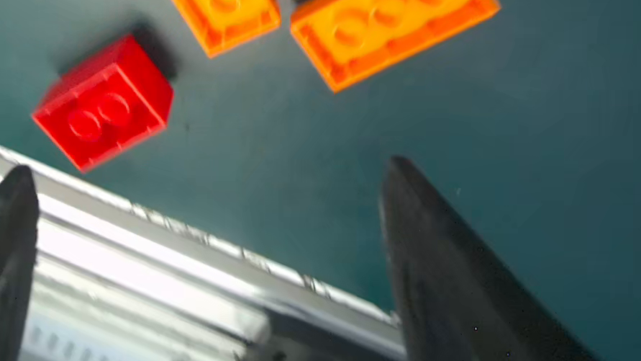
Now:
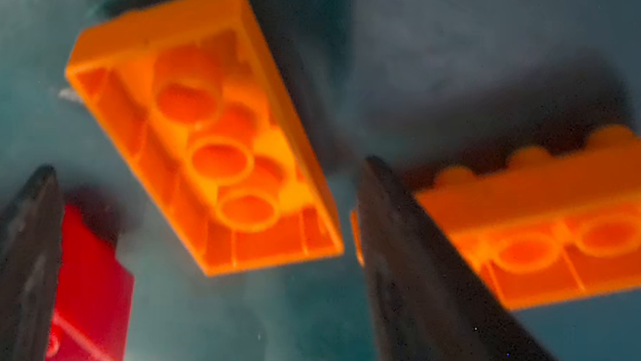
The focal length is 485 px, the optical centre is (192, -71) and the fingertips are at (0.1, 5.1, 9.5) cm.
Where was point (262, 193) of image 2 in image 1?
out of view
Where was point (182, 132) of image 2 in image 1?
out of view
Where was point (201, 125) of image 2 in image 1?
out of view
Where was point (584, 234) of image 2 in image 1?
out of view
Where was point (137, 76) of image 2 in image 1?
out of view
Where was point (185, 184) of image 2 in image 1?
out of view
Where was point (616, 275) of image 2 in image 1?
[428, 30]
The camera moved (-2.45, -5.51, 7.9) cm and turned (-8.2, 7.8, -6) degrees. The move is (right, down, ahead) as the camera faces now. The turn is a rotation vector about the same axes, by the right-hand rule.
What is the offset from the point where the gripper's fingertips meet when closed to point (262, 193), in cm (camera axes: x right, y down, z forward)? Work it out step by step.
Same point in image 1: out of view, so can't triangulate
Depth ≈ 10.0 cm
Right of the camera ≈ 1.5 cm
Down from the camera ≈ 5.1 cm
From the fingertips = (right, down, depth) - fingertips = (1.5, 5.1, 10.0) - (0.1, 5.1, 9.5) = (1.4, 0.0, 0.5) cm
Between the fingers? yes
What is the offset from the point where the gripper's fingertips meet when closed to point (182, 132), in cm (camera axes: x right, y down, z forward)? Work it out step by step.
Same point in image 1: out of view, so can't triangulate
Depth ≈ 9.5 cm
Right of the camera ≈ -0.2 cm
Down from the camera ≈ 3.7 cm
From the fingertips = (right, down, depth) - fingertips = (-0.2, 3.7, 9.5) - (0.1, 5.1, 9.5) = (-0.3, -1.4, 0.0) cm
Between the fingers? maybe
